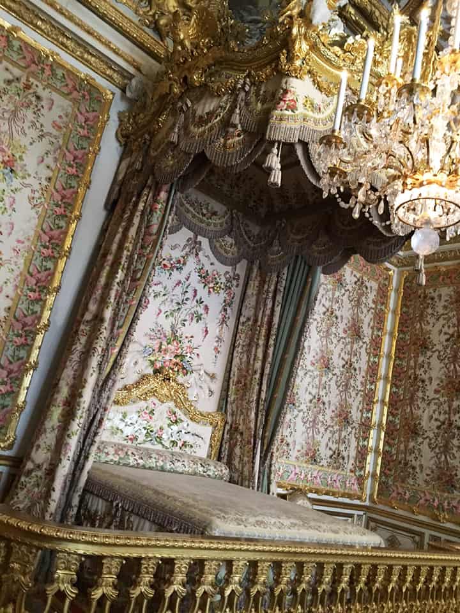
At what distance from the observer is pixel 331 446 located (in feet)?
16.5

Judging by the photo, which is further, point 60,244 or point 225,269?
point 225,269

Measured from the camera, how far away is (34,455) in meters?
2.75

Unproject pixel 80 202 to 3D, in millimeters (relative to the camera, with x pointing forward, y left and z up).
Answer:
(3293, 921, 642)

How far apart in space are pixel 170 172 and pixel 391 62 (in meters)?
1.23

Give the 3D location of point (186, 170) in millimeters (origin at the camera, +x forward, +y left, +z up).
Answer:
(3109, 250, 788)

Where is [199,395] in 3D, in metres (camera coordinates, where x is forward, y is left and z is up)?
(3.94, 0.22, -0.66)

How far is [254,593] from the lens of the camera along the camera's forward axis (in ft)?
5.74

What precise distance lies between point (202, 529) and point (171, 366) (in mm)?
1772

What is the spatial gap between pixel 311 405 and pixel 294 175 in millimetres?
2249

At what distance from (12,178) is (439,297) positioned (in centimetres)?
407

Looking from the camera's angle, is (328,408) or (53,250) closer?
(53,250)

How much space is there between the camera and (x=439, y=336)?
17.0 ft

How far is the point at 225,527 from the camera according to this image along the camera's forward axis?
7.02 ft

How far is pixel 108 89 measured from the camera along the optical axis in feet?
11.5

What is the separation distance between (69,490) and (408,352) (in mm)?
3785

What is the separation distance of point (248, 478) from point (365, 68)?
265 cm

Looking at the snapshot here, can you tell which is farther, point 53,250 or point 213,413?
point 213,413

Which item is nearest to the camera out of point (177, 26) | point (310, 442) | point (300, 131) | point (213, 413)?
point (300, 131)

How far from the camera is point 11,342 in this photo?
9.78ft

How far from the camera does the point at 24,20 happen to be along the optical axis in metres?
3.12

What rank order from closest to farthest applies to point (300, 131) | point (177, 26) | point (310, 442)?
point (300, 131) → point (177, 26) → point (310, 442)

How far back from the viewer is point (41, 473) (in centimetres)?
272
